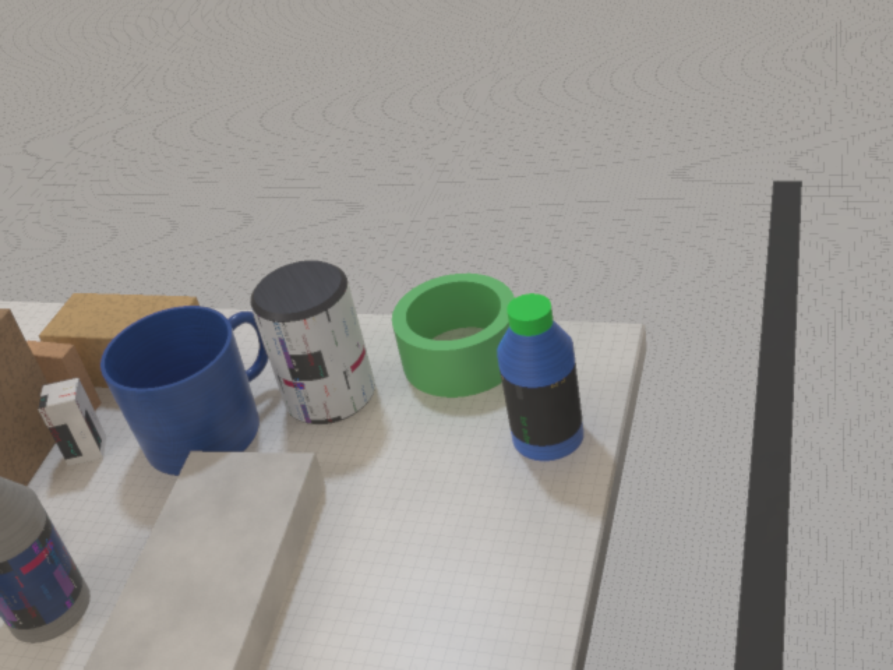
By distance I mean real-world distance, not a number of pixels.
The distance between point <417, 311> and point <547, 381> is 18.5 cm.
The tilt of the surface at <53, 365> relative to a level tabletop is 89°.
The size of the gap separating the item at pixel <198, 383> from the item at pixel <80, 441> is 3.0 cm.
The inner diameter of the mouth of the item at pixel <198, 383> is 9.4 cm.
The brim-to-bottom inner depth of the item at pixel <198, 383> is 8.2 cm.
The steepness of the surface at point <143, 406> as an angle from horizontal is 88°.
